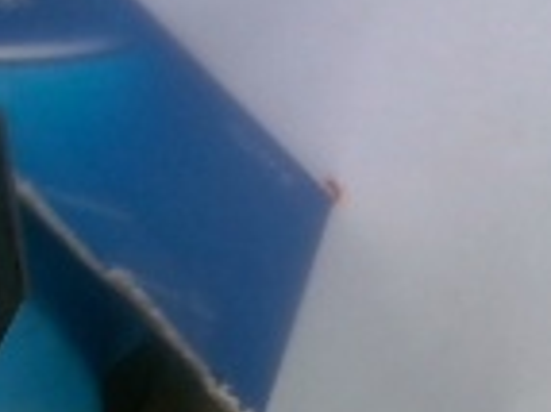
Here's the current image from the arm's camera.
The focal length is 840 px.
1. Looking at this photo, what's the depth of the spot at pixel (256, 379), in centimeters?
19.3cm
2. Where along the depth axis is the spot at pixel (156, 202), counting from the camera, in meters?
0.212m
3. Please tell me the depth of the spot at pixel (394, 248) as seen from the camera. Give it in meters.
0.336m
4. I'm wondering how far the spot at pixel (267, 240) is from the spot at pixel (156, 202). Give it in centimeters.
5.0cm
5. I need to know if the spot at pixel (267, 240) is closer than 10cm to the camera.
No
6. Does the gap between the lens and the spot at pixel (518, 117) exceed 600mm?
No
